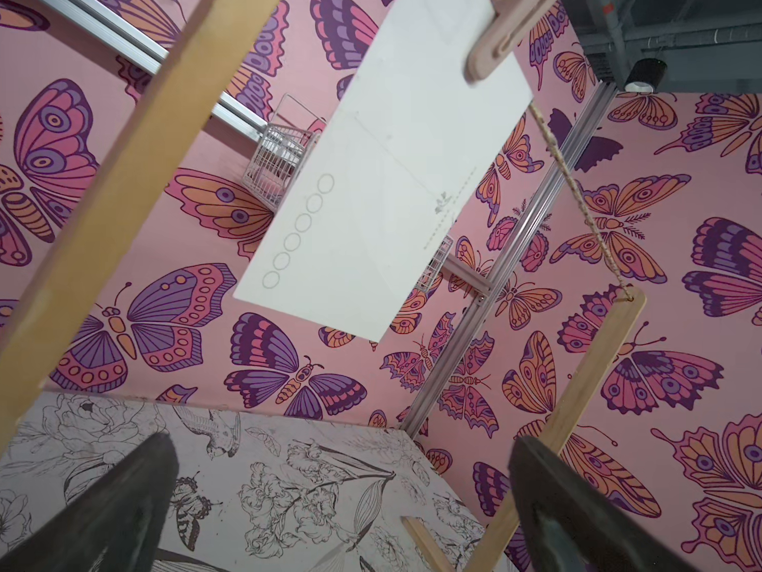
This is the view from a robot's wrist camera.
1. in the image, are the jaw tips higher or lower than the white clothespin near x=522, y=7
Lower
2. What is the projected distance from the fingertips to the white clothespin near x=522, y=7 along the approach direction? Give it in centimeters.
10.4 cm
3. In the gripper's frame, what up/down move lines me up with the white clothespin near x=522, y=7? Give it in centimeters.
11.1 cm up
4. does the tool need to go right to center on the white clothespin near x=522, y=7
Yes
